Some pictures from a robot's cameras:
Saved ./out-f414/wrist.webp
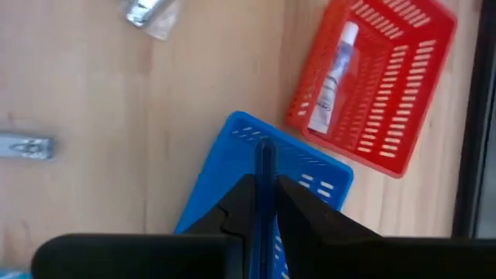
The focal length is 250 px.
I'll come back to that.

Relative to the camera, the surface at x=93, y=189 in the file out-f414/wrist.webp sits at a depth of 18.9 centimeters.
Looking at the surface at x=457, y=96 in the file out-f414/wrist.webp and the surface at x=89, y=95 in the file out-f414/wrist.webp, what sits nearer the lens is the surface at x=89, y=95 in the file out-f414/wrist.webp.
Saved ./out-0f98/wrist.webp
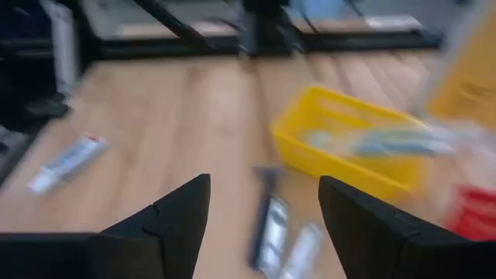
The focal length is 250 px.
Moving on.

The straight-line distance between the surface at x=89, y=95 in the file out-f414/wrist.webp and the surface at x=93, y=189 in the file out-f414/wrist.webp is 7.1 centimeters.
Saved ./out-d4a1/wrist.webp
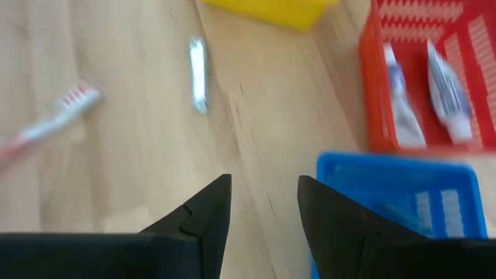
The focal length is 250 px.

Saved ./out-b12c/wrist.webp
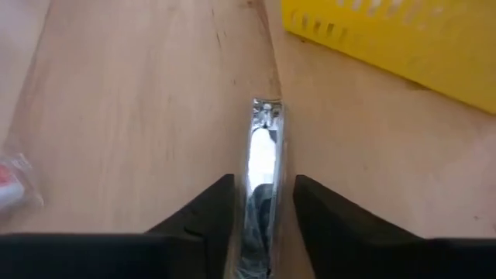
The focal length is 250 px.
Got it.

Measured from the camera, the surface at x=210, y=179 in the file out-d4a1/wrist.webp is 23.2 centimeters away.
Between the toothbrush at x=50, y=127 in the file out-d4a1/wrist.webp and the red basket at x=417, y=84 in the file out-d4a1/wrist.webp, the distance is 37.4 centimeters.
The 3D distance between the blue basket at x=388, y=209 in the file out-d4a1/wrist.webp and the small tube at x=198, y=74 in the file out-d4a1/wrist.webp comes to 21.9 centimeters.
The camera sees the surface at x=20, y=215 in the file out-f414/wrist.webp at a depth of 17.5 centimeters.
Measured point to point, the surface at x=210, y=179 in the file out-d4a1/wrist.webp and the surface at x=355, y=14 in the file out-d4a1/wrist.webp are 24.8 centimeters apart.
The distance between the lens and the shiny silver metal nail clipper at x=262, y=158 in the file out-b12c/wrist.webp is 9.8 centimeters.
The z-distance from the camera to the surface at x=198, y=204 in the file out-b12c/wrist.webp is 7.5 centimeters.
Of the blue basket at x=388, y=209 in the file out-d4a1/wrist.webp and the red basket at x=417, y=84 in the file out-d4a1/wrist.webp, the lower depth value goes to the blue basket.
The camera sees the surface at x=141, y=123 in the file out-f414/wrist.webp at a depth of 19.7 centimeters.
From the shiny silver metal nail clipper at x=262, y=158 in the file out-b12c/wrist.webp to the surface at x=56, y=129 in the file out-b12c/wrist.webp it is 9.8 centimeters.
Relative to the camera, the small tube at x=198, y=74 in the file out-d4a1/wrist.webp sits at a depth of 25.7 centimeters.
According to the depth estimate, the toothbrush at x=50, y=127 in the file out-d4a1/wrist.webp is 24.4 centimeters from the camera.
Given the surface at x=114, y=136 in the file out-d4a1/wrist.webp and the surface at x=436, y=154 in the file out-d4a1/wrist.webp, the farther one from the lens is the surface at x=114, y=136 in the file out-d4a1/wrist.webp.
